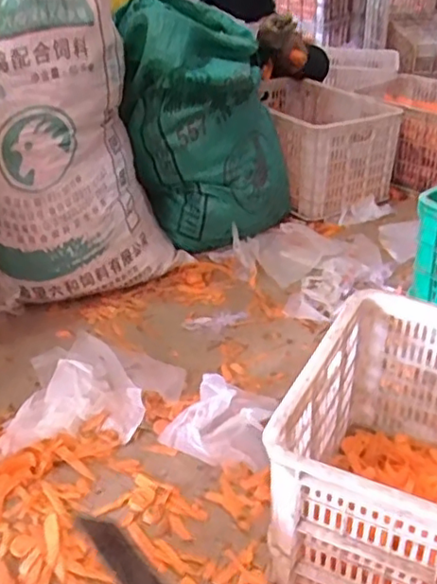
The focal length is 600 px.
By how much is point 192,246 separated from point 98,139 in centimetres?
37.1

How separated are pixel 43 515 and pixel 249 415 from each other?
34.4cm

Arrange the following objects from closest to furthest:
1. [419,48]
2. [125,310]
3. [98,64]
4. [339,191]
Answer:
[98,64] < [125,310] < [339,191] < [419,48]

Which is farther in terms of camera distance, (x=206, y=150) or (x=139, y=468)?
(x=206, y=150)

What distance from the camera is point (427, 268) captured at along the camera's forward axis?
1228mm

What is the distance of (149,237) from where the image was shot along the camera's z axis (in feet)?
4.582

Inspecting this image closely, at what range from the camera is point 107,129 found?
4.182 ft

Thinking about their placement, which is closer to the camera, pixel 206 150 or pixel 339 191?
pixel 206 150

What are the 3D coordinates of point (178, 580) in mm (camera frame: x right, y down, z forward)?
(-52, 379, 816)

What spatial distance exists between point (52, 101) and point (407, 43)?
6.061ft

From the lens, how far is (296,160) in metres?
1.631

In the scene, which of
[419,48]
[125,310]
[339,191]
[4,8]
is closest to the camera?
[4,8]

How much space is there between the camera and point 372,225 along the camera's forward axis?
1.609 m

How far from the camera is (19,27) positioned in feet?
3.544

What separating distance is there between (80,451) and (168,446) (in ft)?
0.463

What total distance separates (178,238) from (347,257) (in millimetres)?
424

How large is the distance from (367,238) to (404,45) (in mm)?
1341

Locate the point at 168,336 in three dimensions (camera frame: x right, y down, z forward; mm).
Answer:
(-101, 90, 1253)

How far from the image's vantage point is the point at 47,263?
4.122ft

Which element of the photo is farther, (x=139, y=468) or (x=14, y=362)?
(x=14, y=362)

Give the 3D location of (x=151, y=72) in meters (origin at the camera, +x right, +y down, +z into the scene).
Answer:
(-0.141, -0.467, 1.266)

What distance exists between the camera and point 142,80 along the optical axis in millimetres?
1297

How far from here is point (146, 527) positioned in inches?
34.66
